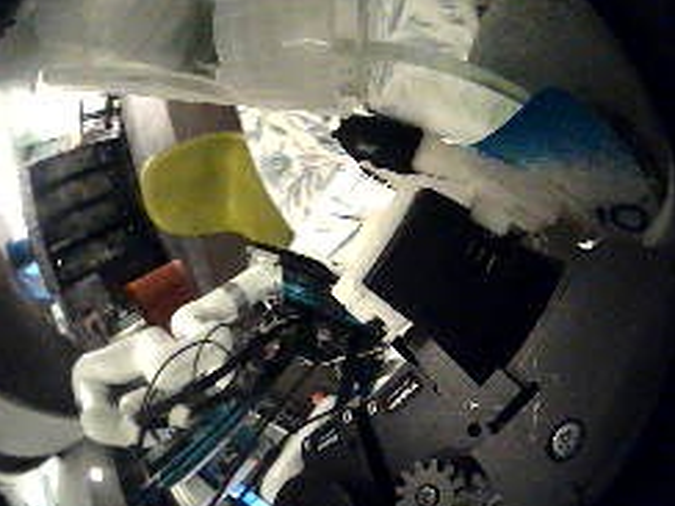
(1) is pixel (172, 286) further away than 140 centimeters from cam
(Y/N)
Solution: Y
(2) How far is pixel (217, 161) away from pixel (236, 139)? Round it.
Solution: 13 centimeters
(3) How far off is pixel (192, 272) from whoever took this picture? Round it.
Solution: 228 centimeters
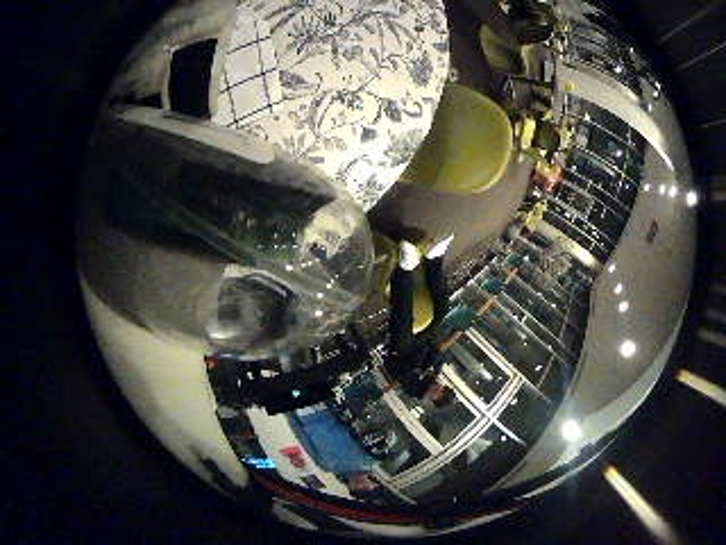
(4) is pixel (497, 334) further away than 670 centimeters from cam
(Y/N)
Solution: N
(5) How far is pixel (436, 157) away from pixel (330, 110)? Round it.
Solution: 54 centimeters
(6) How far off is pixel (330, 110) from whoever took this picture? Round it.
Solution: 25 centimeters
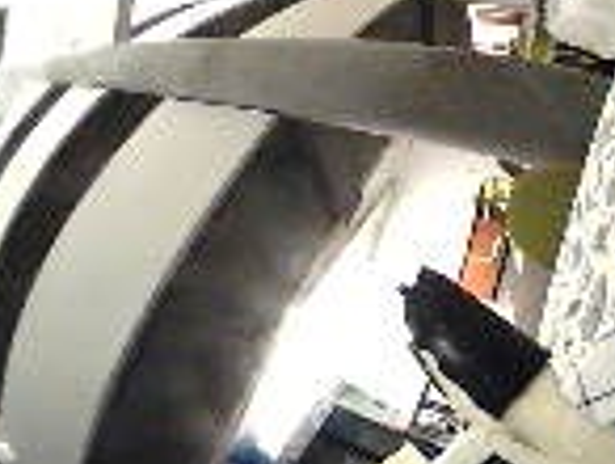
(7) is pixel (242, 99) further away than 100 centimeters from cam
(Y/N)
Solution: Y
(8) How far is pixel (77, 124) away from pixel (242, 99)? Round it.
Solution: 206 centimeters
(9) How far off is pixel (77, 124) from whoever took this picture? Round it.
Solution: 285 centimeters
